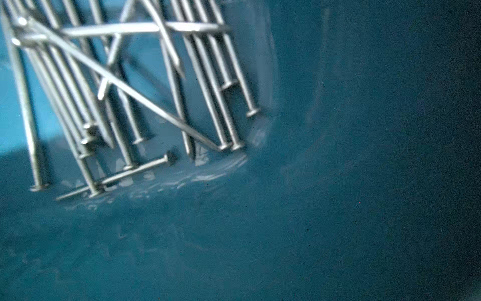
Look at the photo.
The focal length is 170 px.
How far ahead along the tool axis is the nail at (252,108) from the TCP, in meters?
0.005 m
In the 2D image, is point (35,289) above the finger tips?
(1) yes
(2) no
(2) no
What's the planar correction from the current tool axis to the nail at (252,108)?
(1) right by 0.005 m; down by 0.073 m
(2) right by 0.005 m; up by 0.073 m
(2) right by 0.005 m; up by 0.073 m
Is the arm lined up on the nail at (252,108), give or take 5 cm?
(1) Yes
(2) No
(2) No
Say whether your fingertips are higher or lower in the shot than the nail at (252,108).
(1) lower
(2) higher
(1) lower
